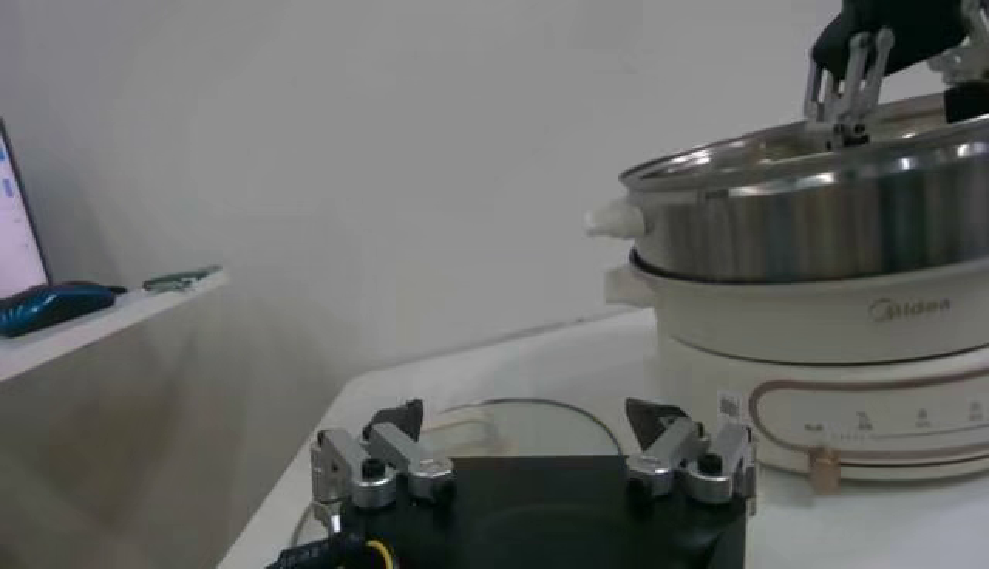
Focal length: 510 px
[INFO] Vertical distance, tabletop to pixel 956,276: 14.4 cm
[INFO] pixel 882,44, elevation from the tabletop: 27.2 cm
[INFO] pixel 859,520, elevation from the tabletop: 0.0 cm
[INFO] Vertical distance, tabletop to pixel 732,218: 19.3 cm
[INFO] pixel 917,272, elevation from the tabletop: 15.1 cm
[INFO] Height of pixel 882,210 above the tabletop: 18.8 cm
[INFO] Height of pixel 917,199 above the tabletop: 19.1 cm
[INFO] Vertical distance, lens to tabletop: 26.5 cm
